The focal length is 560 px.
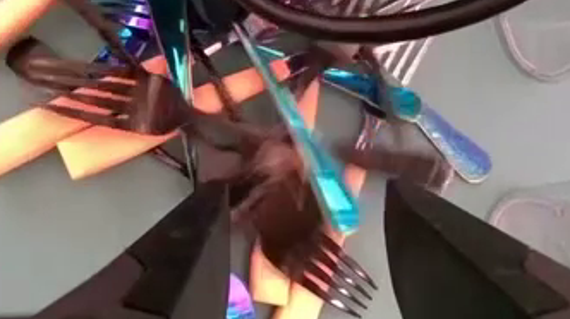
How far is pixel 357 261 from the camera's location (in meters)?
0.282

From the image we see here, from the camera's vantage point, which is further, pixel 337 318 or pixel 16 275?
pixel 337 318

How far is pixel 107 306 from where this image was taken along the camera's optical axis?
0.062m

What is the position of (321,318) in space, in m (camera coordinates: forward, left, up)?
(0.274, -0.017, -0.075)

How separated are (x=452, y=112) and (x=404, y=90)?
0.118 ft

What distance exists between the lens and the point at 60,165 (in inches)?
9.59

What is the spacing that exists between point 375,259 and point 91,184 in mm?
141

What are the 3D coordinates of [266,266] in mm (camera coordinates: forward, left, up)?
(257, 9, -48)

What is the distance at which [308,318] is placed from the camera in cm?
26.1

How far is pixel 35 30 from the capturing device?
243 mm

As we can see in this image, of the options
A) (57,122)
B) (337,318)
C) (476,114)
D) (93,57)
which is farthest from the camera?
(476,114)

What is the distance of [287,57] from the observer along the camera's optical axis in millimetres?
265

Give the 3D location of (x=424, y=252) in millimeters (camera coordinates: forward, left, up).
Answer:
(86, -21, -14)

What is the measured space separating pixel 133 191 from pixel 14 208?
0.168 ft

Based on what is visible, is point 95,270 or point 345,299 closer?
point 95,270

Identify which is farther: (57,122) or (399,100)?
(399,100)

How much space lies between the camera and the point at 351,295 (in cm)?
27.9

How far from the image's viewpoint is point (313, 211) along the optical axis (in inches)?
10.30

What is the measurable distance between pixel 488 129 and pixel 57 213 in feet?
0.739

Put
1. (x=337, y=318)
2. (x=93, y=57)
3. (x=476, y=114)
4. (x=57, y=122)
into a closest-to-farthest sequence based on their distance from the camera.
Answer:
(x=57, y=122) < (x=93, y=57) < (x=337, y=318) < (x=476, y=114)

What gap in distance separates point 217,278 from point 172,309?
1.00 inches

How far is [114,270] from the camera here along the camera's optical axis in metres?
0.070

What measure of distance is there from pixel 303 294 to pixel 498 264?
0.640 feet
